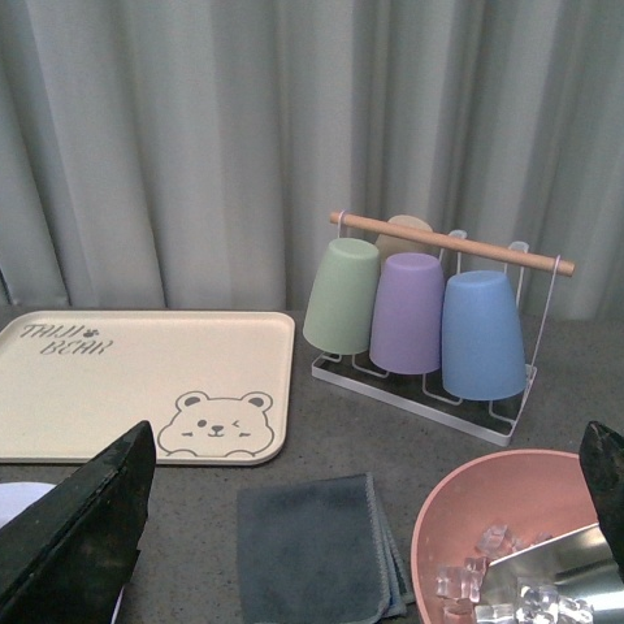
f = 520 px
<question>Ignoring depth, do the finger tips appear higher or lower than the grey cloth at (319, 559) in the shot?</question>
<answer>In the shot, the finger tips appear higher than the grey cloth at (319, 559).</answer>
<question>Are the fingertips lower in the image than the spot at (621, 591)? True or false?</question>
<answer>False.</answer>
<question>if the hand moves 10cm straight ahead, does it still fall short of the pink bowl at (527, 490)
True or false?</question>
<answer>True.</answer>
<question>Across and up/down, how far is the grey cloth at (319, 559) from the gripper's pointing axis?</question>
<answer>Go 1cm left and 29cm down.</answer>
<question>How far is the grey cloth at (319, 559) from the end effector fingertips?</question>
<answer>About 34cm.</answer>
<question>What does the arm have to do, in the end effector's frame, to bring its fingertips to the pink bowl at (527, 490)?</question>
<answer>It's 15cm right, 23cm down and 19cm forward in the gripper's frame.</answer>
